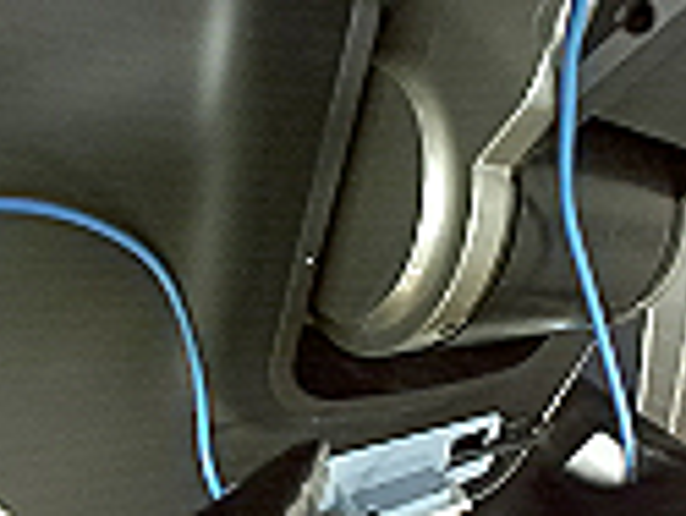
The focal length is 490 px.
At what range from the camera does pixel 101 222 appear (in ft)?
0.564

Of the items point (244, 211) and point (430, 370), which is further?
point (430, 370)

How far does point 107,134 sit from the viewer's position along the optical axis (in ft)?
0.567

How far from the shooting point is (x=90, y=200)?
176 mm

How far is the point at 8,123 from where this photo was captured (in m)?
0.159

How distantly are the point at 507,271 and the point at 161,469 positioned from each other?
17.1 centimetres

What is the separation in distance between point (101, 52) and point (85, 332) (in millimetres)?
96

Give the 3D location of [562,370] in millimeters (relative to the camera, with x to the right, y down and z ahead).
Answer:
(181, 93, 389)

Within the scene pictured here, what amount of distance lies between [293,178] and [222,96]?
0.129 feet

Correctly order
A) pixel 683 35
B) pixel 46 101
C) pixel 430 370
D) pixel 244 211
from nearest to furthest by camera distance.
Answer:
pixel 683 35
pixel 46 101
pixel 244 211
pixel 430 370

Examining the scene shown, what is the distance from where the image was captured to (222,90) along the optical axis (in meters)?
0.186

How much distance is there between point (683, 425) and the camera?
53.72 inches

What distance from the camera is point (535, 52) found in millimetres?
132

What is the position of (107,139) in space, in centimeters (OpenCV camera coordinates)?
(-7.9, -4.0, 17.3)

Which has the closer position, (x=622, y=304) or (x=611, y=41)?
(x=611, y=41)

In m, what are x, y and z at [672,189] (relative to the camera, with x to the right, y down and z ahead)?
(0.152, -0.032, 0.216)

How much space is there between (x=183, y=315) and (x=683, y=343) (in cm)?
143.2

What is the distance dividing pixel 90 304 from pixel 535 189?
160 mm

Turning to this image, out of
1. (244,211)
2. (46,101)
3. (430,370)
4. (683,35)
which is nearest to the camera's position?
(683,35)

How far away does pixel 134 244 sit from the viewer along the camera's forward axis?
180 millimetres

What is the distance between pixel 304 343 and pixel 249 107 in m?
0.118

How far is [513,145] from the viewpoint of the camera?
143mm

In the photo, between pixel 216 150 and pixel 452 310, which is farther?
pixel 216 150
